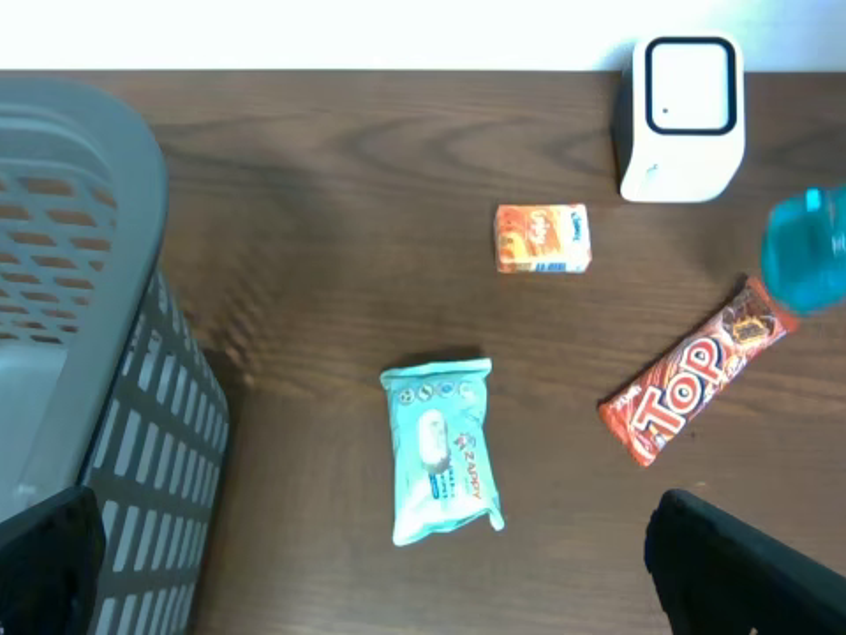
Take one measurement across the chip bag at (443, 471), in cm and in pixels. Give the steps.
Real size ≈ 11.9 cm
Edges: (435, 364), (448, 531)
Size in the image = √((448 − 435)² + (531 − 364)²) = 168 px
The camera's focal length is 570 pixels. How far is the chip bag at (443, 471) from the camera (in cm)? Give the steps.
Depth = focal length × real size / size in the image = 570 × 11.9 / 168 = 40.4 cm
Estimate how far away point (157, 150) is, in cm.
21.0
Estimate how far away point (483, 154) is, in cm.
54.6
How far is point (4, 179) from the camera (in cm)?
26.1
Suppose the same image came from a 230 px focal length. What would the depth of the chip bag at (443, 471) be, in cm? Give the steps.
Depth = focal length × real size / size in the image = 230 × 11.9 / 168 = 16.3 cm
